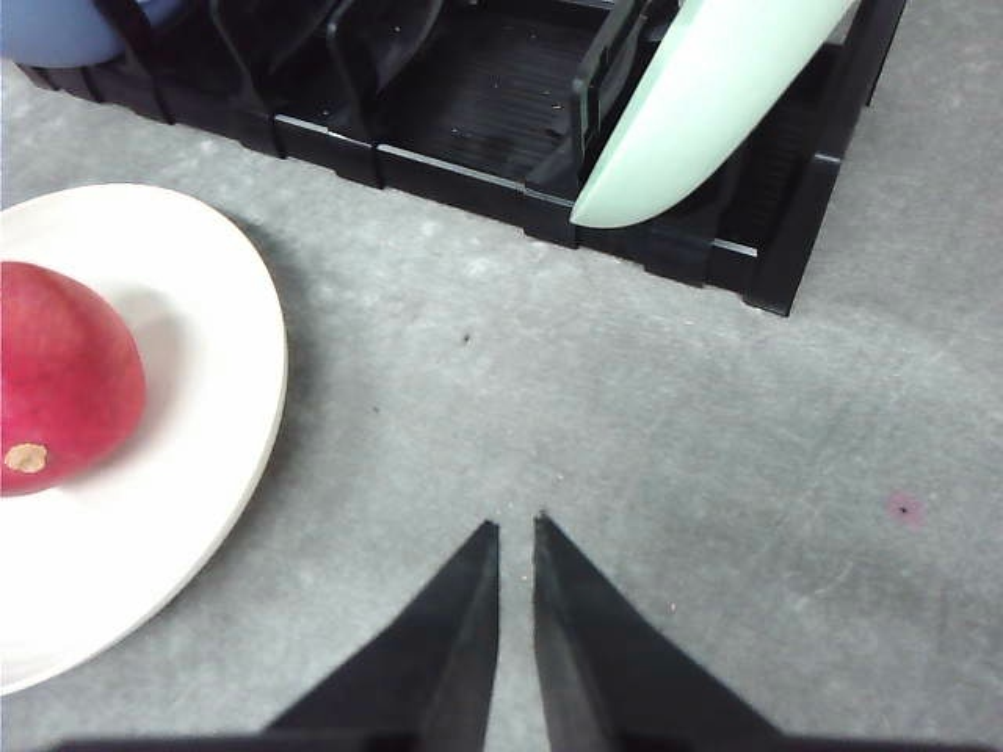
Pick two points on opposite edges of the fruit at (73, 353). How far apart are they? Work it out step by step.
Real span ≈ 6.8 cm
Edge pixels: (73, 279), (73, 478)
Span in the image = 478 - 279 = 199 px
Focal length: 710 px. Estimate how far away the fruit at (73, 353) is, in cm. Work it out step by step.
Distance = focal length * real span / span in the image = 710 * 6.8 / 199 = 24.3 cm
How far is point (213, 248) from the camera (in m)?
0.288
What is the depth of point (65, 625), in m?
0.237
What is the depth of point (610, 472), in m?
0.238
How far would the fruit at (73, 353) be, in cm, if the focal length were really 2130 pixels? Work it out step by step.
Distance = focal length * real span / span in the image = 2130 * 6.8 / 199 = 72.8 cm
